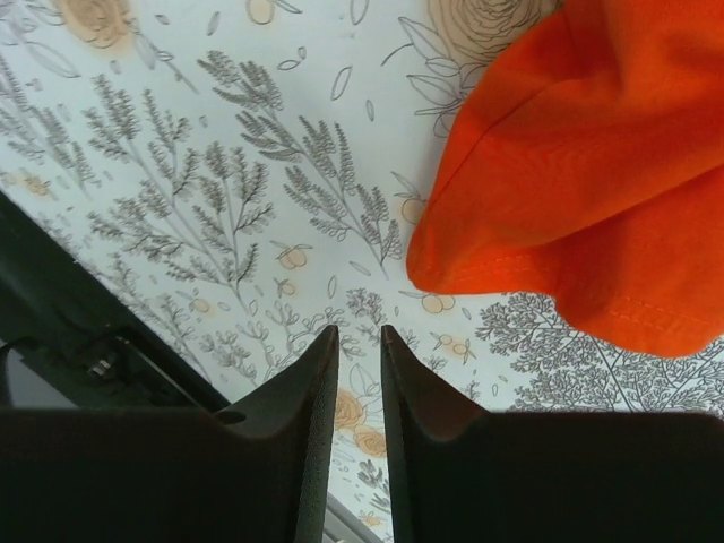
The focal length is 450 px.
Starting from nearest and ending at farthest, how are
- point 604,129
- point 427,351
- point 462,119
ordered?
point 604,129 < point 462,119 < point 427,351

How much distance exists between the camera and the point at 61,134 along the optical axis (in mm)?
191

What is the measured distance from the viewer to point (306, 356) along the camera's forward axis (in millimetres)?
112

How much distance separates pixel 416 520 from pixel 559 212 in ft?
0.320

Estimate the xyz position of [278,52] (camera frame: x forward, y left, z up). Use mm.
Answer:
(152, 29, 77)

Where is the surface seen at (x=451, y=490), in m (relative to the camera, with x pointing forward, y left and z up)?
(0.052, -0.011, -0.025)

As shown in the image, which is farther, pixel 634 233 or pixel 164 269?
pixel 164 269

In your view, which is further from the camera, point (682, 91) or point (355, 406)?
point (355, 406)

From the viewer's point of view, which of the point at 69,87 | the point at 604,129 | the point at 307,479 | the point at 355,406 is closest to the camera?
the point at 307,479

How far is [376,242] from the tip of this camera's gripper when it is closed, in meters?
0.054

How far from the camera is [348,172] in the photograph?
0.174 m

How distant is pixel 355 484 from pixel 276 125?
25.3cm

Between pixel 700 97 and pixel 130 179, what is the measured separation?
0.206 metres

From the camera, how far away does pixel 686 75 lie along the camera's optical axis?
0.100 metres

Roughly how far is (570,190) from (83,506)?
131 mm

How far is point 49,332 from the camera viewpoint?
0.281m

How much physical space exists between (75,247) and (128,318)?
5.0cm

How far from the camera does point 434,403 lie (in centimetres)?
8.3

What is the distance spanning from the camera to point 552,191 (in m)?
0.130

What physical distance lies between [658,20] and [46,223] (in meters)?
0.262

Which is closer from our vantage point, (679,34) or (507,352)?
(679,34)

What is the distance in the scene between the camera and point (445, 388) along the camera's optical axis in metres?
0.092

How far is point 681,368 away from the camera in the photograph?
19.5cm

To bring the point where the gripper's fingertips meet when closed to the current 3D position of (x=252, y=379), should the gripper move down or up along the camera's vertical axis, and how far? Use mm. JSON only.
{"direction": "down", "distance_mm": 43}

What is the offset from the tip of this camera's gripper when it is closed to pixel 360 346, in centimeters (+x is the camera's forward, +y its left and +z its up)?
(8.1, 0.0, -1.7)

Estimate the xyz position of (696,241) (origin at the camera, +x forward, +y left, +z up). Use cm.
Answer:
(12.4, -9.4, 1.0)

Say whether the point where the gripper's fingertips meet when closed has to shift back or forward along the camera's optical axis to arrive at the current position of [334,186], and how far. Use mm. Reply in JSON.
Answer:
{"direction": "forward", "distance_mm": 29}
